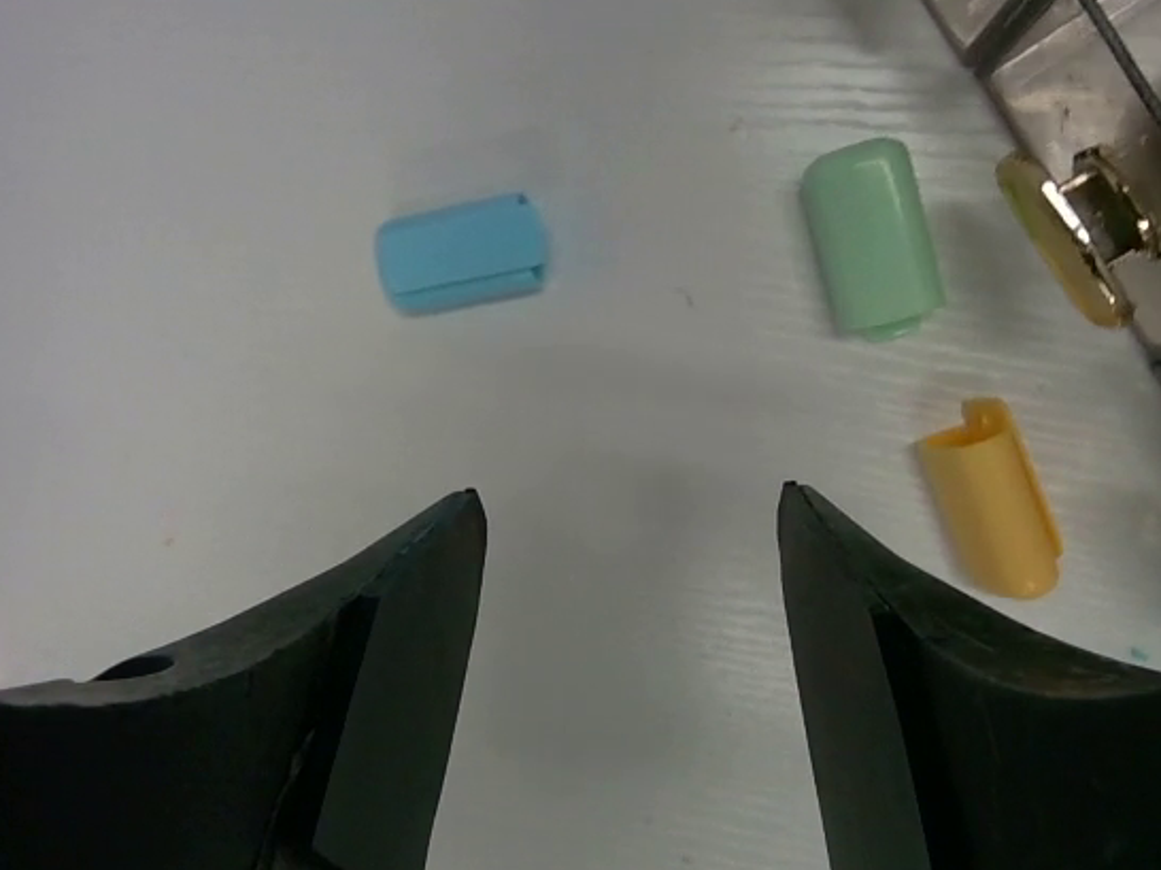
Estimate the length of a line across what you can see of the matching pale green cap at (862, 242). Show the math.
Actual size ~ 2.5 cm
Edge pixels: (815, 255), (928, 225)
Size in the image = sqrt((928 - 815)**2 + (255 - 225)**2) = 117 px
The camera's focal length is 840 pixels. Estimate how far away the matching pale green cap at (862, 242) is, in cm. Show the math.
Depth = focal length * actual size / size in the image = 840 * 2.5 / 117 = 17.9 cm
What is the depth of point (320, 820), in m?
0.078
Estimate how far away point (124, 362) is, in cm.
23.3
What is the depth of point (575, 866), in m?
0.235
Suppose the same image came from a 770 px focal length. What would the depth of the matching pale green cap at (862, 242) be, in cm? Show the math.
Depth = focal length * actual size / size in the image = 770 * 2.5 / 117 = 16.5 cm
